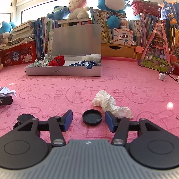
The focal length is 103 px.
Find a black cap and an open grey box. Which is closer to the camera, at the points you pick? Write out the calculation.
Black cap: pixel (92, 117), depth ≈ 16.9 cm
Open grey box: pixel (63, 71), depth ≈ 33.7 cm
Depths: 16.9 < 33.7
Closer: black cap
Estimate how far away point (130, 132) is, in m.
0.130
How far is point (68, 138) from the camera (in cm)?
13.3
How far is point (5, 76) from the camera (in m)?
0.390
